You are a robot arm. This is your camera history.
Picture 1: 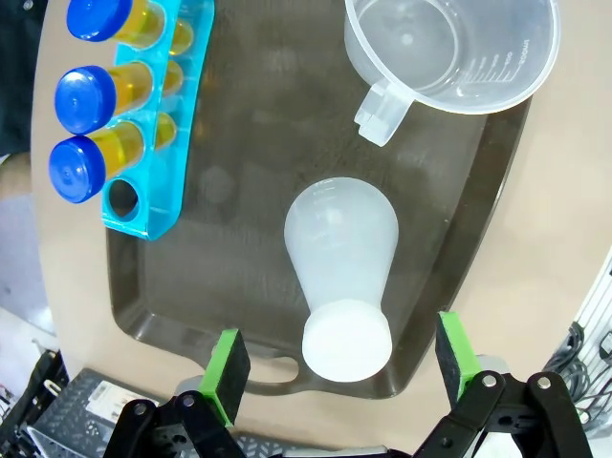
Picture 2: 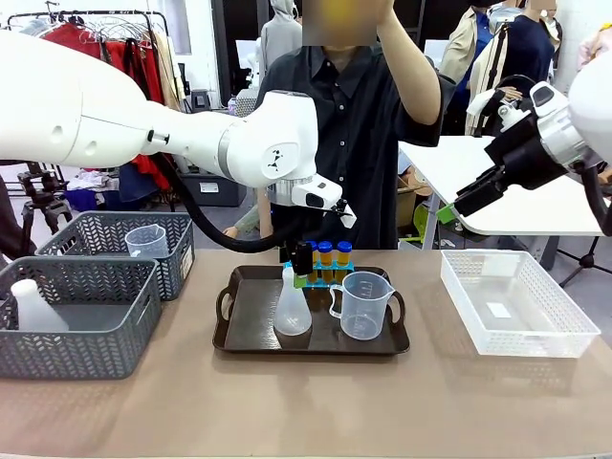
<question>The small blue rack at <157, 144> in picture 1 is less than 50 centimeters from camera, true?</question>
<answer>yes</answer>
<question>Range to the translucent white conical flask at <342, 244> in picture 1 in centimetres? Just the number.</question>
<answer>18.2</answer>
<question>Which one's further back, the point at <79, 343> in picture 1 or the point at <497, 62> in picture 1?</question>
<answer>point at <79, 343> in picture 1</answer>
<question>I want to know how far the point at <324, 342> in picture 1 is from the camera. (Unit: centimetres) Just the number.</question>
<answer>13.7</answer>
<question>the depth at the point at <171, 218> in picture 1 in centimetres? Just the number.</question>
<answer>25.2</answer>
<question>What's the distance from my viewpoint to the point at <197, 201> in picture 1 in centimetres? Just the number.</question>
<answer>26.7</answer>
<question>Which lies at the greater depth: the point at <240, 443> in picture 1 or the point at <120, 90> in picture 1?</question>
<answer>point at <240, 443> in picture 1</answer>
